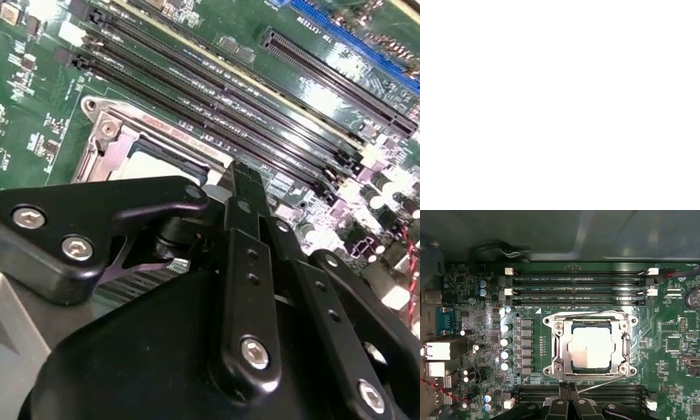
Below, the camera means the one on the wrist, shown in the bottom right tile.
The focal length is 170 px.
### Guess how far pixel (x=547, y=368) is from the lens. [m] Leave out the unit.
0.189

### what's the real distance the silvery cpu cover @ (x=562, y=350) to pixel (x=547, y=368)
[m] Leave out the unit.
0.027

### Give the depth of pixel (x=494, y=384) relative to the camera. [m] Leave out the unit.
0.192

